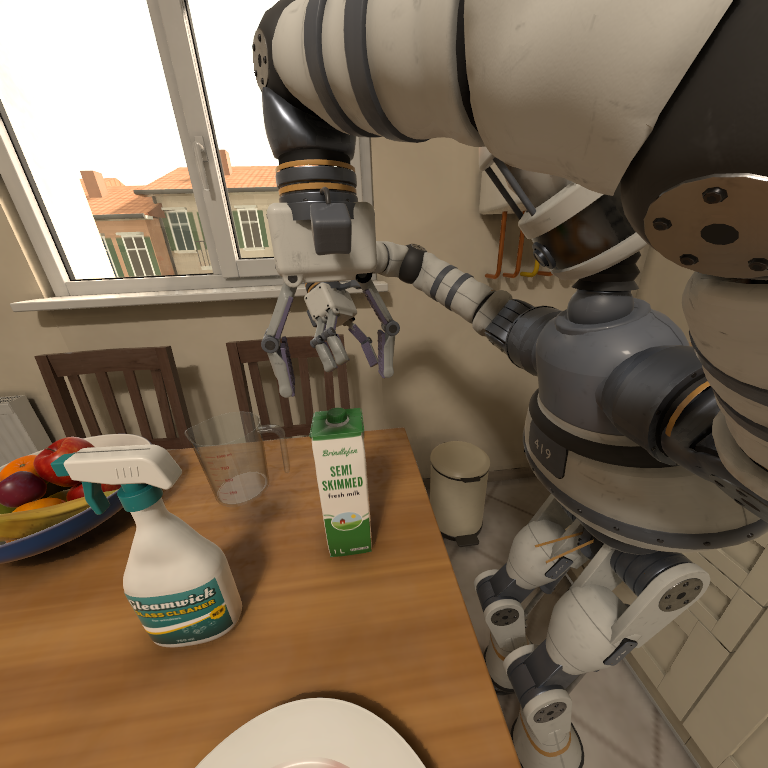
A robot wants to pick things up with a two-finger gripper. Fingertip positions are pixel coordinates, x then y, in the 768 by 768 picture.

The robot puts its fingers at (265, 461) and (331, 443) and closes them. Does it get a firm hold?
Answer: No

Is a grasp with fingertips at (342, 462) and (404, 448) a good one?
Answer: No

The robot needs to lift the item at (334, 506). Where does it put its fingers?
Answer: [[304, 434], [370, 428]]

